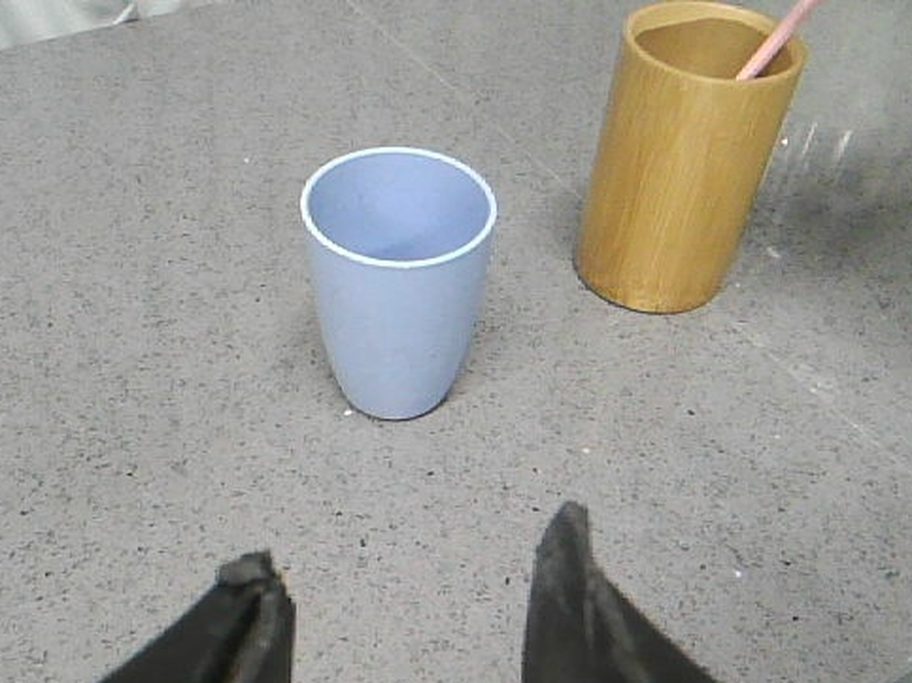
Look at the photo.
Query: If this photo were rotated 180 degrees, would the blue cup near column 397, row 217 end up to the right or left of the thin pale pink chopstick near column 784, row 33?
A: left
B: right
Result: B
Query: If you sort the blue cup near column 397, row 217 and the thin pale pink chopstick near column 784, row 33 by x ascending, which is at index 0, the blue cup near column 397, row 217 or the thin pale pink chopstick near column 784, row 33?
A: the thin pale pink chopstick
B: the blue cup
Result: B
Query: A horizontal line sweeps up the photo from the bottom edge. Which of the blue cup near column 397, row 217 or the thin pale pink chopstick near column 784, row 33 does it touch first?
A: the blue cup
B: the thin pale pink chopstick
Result: A
